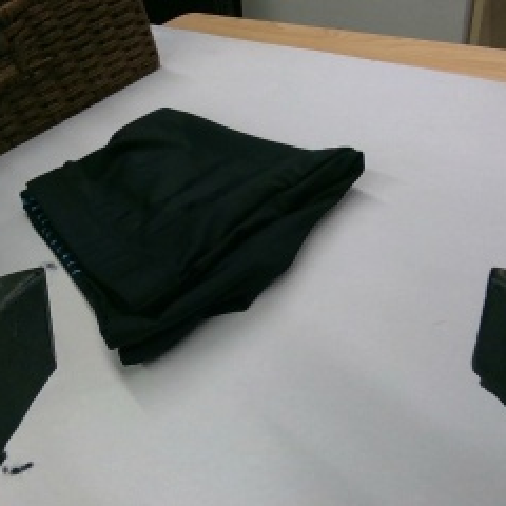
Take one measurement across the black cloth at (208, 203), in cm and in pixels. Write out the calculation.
Actual size ≈ 16.9 cm
Endpoints: (77, 281), (300, 150)
Apparent size = √((300 − 77)² + (281 − 150)²) = 259 px
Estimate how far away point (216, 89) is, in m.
0.441
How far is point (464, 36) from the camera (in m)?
1.306
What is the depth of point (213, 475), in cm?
18.3
